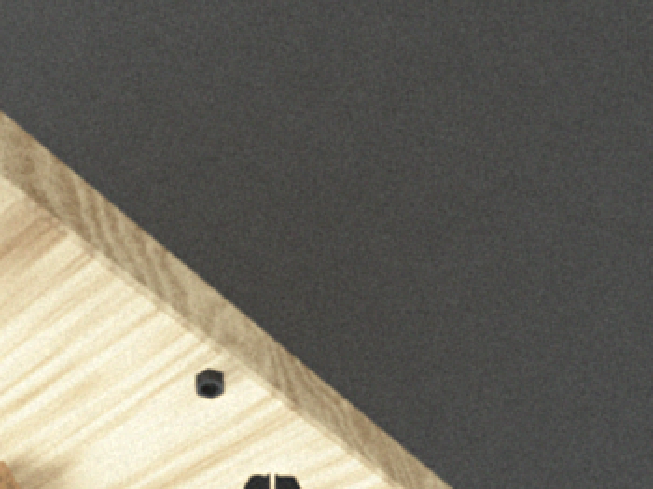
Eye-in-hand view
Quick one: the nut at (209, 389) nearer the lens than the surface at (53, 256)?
no
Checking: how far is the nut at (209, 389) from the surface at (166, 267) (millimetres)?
Roughly 45 mm in a straight line.
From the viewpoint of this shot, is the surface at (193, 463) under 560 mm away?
yes
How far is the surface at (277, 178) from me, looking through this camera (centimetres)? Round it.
Its depth is about 93 cm.
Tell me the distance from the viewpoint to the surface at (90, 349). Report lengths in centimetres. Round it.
19 cm from the camera.
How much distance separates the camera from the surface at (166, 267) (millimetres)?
About 196 mm from the camera.
